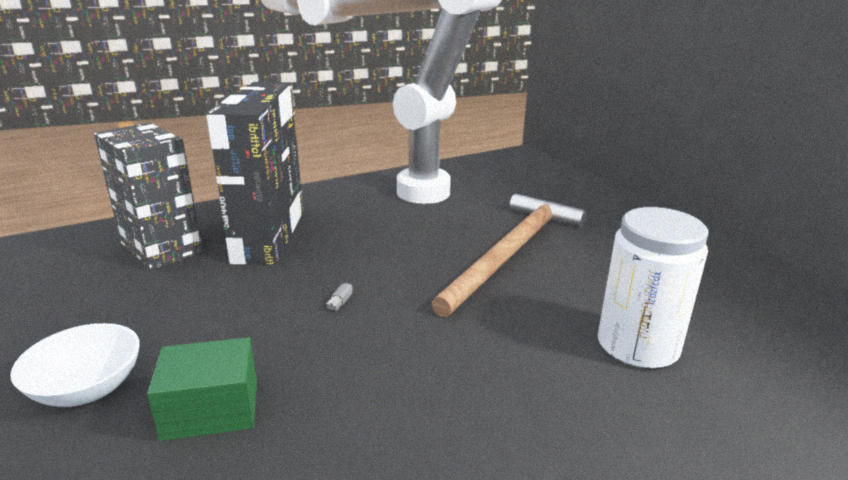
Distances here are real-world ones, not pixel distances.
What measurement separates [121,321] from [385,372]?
0.990 ft

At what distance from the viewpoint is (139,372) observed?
57.0 centimetres

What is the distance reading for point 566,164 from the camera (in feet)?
3.641

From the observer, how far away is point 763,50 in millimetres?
753

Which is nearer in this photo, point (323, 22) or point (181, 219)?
point (181, 219)

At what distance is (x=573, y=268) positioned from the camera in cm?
76.1

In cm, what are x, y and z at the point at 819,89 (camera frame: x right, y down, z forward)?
(46.9, -17.9, 70.5)

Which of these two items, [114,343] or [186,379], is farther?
[114,343]

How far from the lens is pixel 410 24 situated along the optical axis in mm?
3801

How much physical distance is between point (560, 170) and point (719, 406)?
1.999 feet

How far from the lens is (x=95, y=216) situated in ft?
7.638

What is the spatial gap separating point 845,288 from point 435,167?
56.5 centimetres

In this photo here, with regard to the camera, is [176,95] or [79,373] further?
[176,95]

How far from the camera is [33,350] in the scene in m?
0.545

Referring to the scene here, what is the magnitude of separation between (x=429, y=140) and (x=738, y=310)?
0.477 metres

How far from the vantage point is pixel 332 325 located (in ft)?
2.109

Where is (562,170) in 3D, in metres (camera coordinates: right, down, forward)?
(0.252, -0.127, 1.081)
